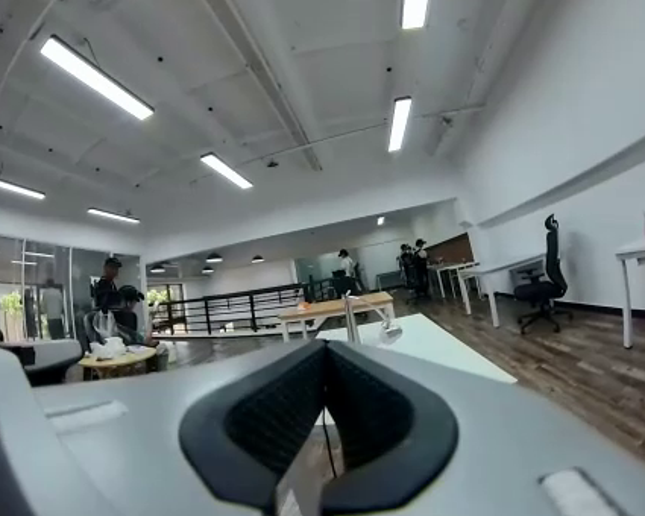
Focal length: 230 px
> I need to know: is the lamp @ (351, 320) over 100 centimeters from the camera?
no
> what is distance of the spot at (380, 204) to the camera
The spot at (380, 204) sits about 429.0 centimeters away.
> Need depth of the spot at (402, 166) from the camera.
About 419.7 centimeters from the camera.
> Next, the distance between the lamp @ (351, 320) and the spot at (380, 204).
Approximately 395.1 centimeters.
